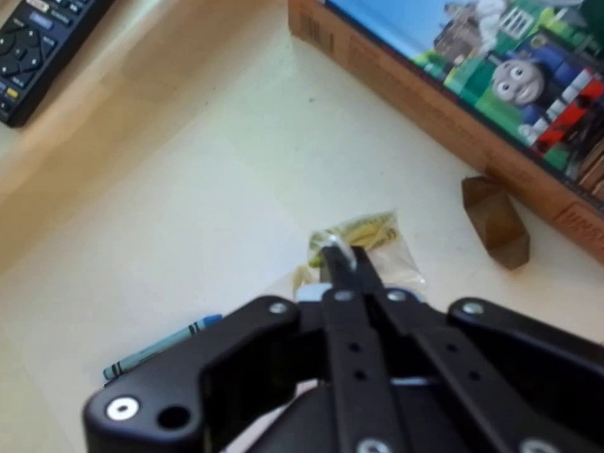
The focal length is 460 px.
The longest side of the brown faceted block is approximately 63 millimetres.
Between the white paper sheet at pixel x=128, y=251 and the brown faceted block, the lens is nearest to the brown faceted block.
